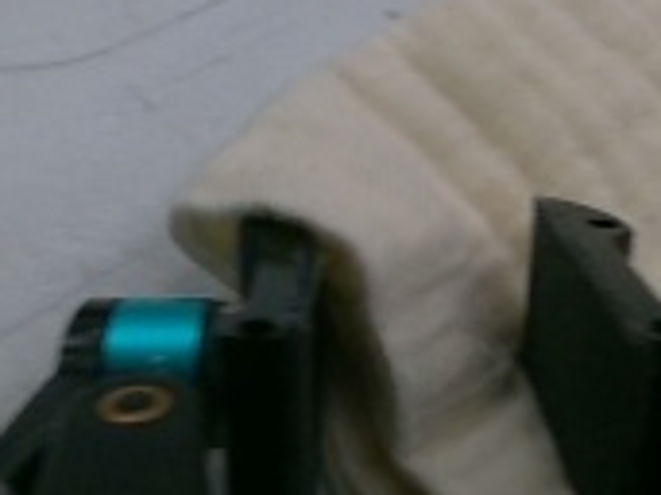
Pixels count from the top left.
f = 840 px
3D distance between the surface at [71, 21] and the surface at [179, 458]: 3.8 inches
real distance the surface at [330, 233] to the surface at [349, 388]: 0.6 inches
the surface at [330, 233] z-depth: 3.5 inches
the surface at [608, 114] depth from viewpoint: 4.5 inches
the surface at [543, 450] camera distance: 3.5 inches
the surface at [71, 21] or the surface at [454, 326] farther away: the surface at [71, 21]
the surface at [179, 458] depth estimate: 2.5 inches
